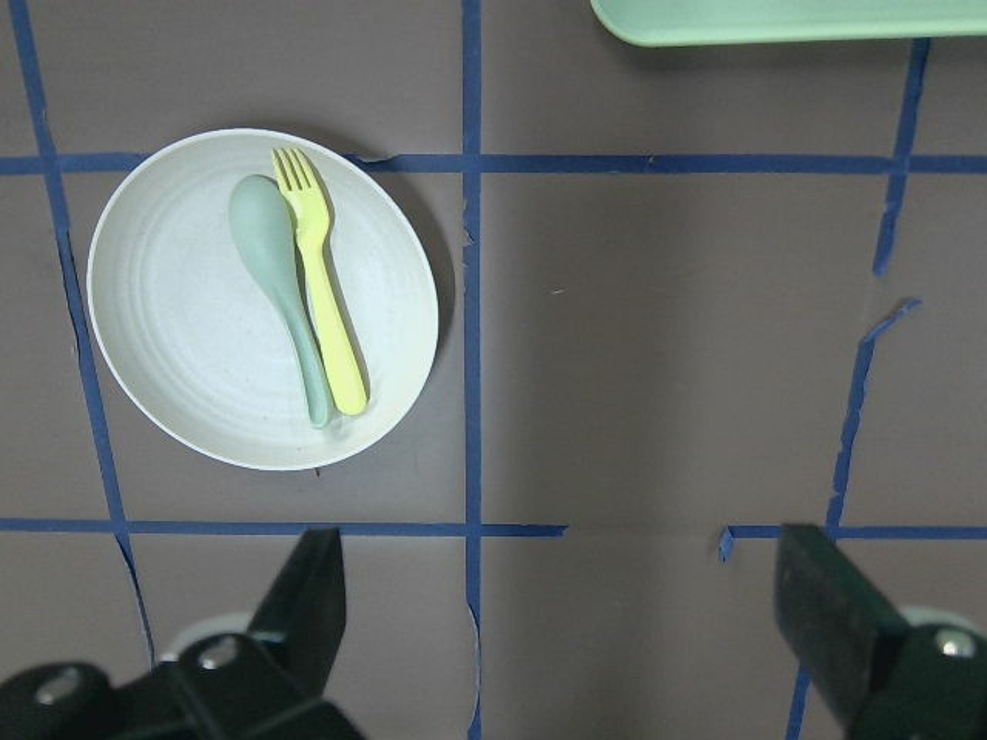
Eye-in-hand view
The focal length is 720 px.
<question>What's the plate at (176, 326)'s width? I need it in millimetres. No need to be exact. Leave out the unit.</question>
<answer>198</answer>
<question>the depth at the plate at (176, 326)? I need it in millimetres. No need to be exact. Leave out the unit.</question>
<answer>435</answer>
